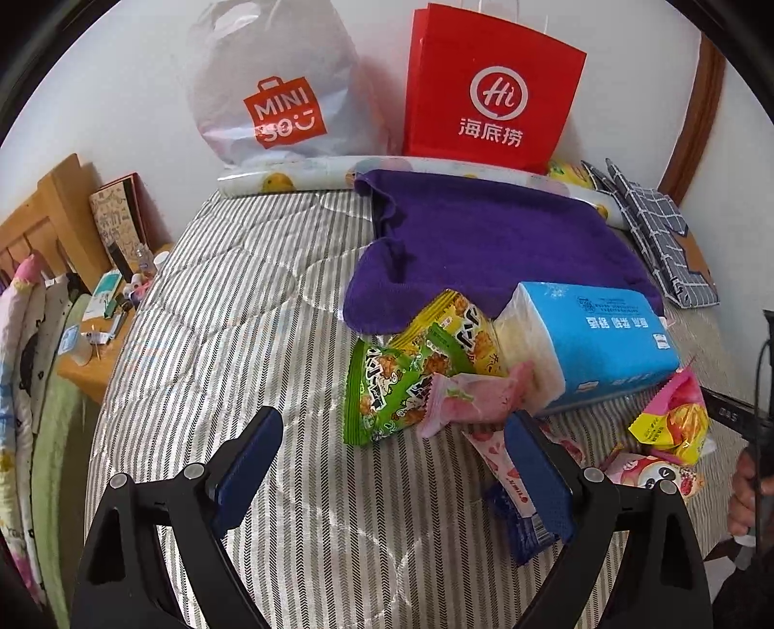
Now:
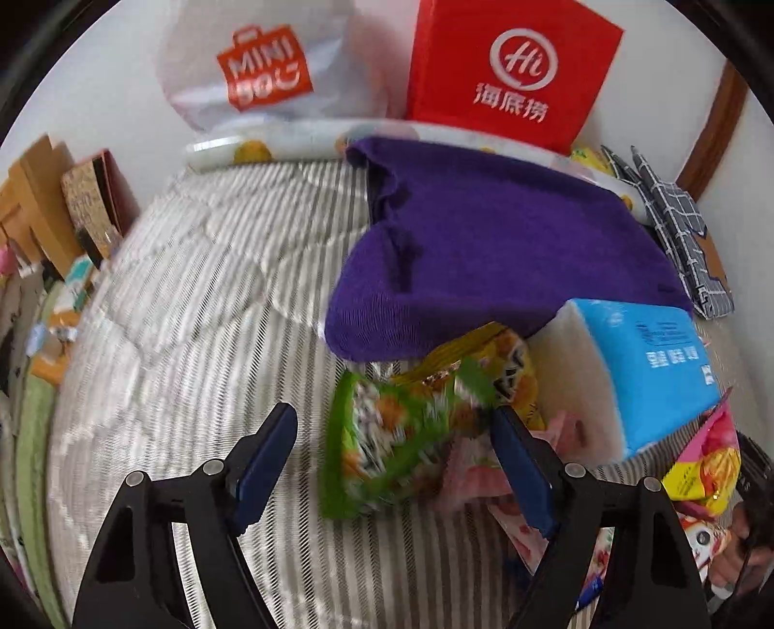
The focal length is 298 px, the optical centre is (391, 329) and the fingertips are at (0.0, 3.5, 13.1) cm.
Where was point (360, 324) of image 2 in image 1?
[368, 306]
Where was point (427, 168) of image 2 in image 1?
[420, 194]
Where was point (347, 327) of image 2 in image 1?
[359, 311]
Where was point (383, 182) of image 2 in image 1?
[384, 207]
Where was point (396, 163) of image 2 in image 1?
[394, 191]
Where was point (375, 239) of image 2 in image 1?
[378, 250]
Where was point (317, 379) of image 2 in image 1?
[337, 347]
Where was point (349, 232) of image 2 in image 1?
[359, 247]
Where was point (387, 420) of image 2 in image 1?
[386, 370]
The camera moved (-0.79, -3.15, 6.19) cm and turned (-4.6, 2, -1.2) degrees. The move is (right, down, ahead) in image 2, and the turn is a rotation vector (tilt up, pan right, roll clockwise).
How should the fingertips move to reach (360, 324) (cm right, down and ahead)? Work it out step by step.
Same point in image 1: (368, 306)
Lens distortion: small
With the camera's turn undone = (368, 306) rotated by (4.6, -2, 1.2) degrees = (358, 281)
Parallax in y = 281 - 324 = -43 px
Pixels from centre = 281 - 329 = -48 px
Depth = (focal length * move down - pixels from centre * move ahead) / parallax = (298 * (-3.15) - (-48) * 6.19) / (-43) = (-938.7 - (-297.12)) / (-43) = -641.58 / (-43) = 14.9 cm
Right of the camera = (x - centre x) * depth / focal length = (360 - 391) * 14.9 / 298 = -1.6 cm
Down from the camera = (y - centre y) * depth / focal length = (324 - 329) * 14.9 / 298 = -0.2 cm
From the fingertips = (right, down, depth) - fingertips = (-1.6, -0.2, 14.9) - (0.0, 3.5, 13.1) = (-1.6, -3.7, 1.8) cm
Is that point where the fingertips would close? no
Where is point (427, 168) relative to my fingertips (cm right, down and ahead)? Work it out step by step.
Same point in image 1: (420, 194)
Lens distortion: too large to triangulate
Depth by eye ~ 26.1 cm
Right of the camera ~ 3.5 cm
Down from the camera ~ -15.8 cm
From the fingertips = (right, down, depth) - fingertips = (3.5, -15.8, 26.1) - (0.0, 3.5, 13.1) = (3.5, -19.3, 13.0) cm
Is that point where the fingertips would close? no
